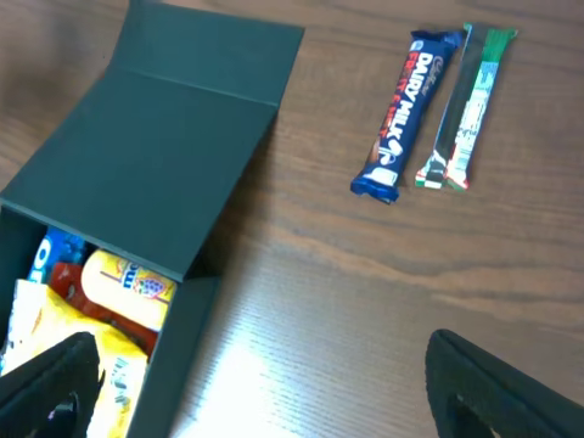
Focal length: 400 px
Input: Estimate the distance between the camera and the Dairy Milk bar at (x=405, y=112). In inches, please. Answer in JSON.
Output: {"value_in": 12.7}
Input: is the spot at pixel (x=554, y=252) more distant from the lens than the spot at pixel (x=13, y=273)
Answer in JSON.
Output: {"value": false}
Input: Depth estimate for the spot at pixel (x=169, y=142), please. In inches, please. Answer in JSON.
Output: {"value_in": 13.8}
Input: Is the spot at pixel (x=319, y=100) less than 5.8 inches away from where the picture was taken? Answer in JSON.
Output: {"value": false}
Input: Tell me how far into the scene the spot at pixel (x=548, y=189) sits, measured from the camera. In inches, please. Answer in JSON.
Output: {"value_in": 12.5}
Input: Let me check the distance from the spot at pixel (x=169, y=142) to the Dairy Milk bar at (x=405, y=112). In inches, please. Answer in JSON.
Output: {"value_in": 8.0}
Input: Estimate how far from the lens the spot at pixel (x=342, y=239) is. In inches, please. Answer in JSON.
Output: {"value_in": 13.6}
